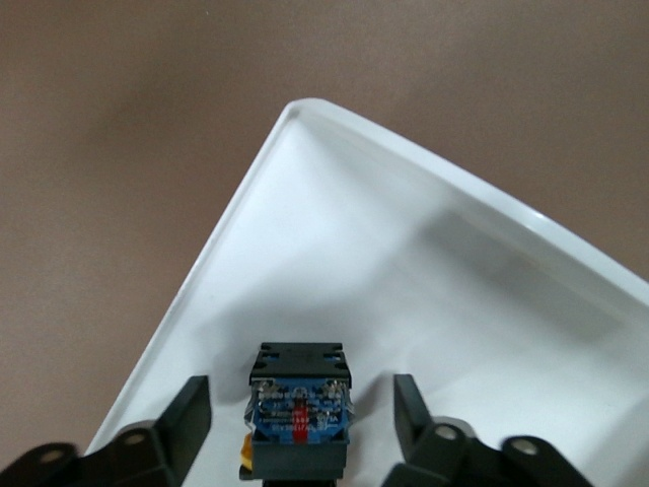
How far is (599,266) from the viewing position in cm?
14.9

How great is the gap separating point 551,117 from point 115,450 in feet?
1.051

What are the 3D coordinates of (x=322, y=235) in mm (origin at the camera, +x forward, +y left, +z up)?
(152, 2, 4)

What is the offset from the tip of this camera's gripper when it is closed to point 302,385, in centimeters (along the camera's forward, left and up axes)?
(-2.8, -0.2, 1.1)

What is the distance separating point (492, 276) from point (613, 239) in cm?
22.5

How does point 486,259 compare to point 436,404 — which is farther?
point 436,404

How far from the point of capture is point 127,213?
0.288 meters

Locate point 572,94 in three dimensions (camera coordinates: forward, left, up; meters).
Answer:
(0.281, -0.177, 0.108)

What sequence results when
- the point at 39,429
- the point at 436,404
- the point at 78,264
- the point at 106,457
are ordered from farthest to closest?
the point at 39,429, the point at 78,264, the point at 436,404, the point at 106,457

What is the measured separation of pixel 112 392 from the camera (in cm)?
31.8

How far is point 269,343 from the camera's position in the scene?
0.519ft

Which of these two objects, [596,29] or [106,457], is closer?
[106,457]

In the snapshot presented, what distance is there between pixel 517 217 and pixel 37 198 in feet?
1.042

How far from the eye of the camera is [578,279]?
0.148m

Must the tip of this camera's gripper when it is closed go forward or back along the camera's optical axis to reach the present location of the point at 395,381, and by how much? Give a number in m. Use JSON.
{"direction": "back", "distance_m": 0.018}

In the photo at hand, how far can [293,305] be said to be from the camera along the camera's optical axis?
0.158 meters

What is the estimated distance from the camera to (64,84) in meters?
0.269

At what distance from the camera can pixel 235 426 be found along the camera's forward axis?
0.550 feet

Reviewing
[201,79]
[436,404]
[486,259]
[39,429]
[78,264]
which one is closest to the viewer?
[486,259]

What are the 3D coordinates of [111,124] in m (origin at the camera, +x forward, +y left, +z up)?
(0.275, 0.153, 0.085)

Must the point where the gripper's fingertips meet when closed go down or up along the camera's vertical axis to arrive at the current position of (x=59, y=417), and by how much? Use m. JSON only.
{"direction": "down", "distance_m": 0.083}

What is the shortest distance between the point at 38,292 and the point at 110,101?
0.513 ft

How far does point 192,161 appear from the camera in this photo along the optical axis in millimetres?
282

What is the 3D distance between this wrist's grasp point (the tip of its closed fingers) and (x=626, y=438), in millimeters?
140

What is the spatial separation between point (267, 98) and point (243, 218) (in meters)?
0.157

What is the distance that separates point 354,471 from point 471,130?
233 mm
